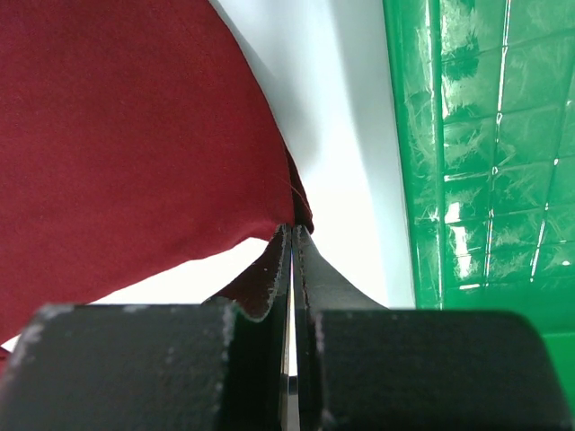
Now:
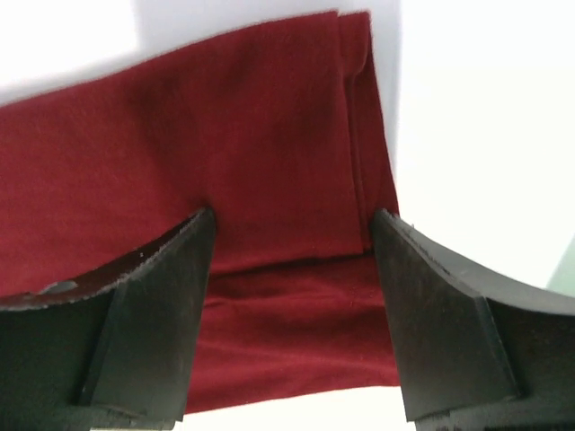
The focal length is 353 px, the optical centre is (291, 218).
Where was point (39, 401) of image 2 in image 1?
on the gripper
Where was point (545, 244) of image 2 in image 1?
out of view
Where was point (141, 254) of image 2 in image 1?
on the gripper
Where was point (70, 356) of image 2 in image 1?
on the gripper
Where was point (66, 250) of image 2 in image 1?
out of view
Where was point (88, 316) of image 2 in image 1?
on the gripper
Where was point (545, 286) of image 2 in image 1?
out of view
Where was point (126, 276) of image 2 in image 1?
on the gripper
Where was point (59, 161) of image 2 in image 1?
out of view
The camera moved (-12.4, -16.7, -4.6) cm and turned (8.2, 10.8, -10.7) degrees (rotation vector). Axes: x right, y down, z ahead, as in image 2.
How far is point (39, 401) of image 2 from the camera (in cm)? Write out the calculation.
Match in image 1: it moves with the camera, so can't triangulate
Estimated depth ~ 5.4 cm
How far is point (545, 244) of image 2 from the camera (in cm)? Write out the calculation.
Match in image 1: out of view, so can't triangulate
Estimated depth ~ 14.9 cm
